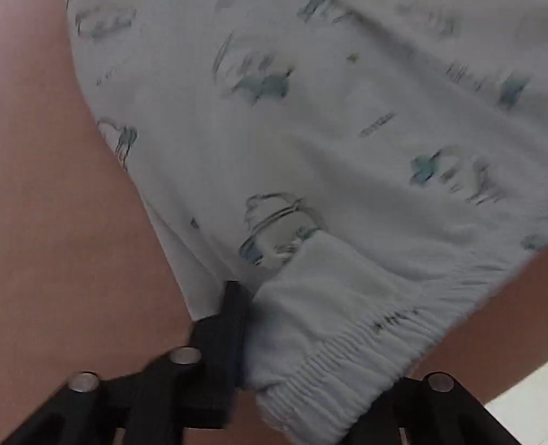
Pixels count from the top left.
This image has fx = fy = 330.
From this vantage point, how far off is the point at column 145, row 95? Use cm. 15.0
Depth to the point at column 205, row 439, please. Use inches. 4.5
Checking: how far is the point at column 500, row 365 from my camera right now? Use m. 0.123
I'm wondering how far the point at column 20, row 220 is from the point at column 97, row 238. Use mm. 52
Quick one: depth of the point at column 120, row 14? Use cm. 17.2
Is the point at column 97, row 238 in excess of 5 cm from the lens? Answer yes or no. Yes.
